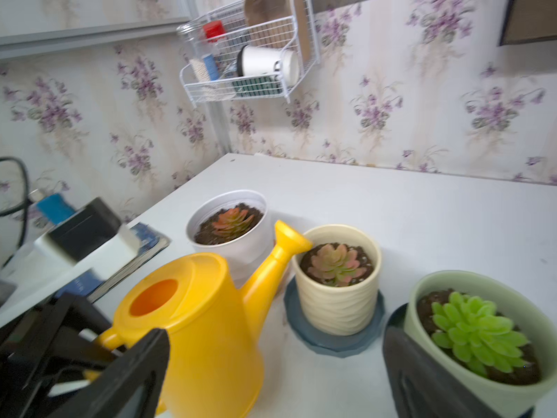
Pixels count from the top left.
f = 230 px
The gripper-frame move from the fingertips to the coaster at [328, 344] is 2.8 inches to the right, 7.3 inches down and 5.1 inches forward.
The gripper-frame move from the fingertips to the green pot at [509, 399] is 6.8 inches to the right, 4.1 inches down and 1.3 inches forward.
Counting only the direction the gripper points, the succulent at [481, 338] is ahead of the jaw tips by 2.6 inches.
The approach depth from the fingertips to the watering can is about 2.6 inches.
Measured left/right from the fingertips, the watering can sits 2.5 inches to the left.
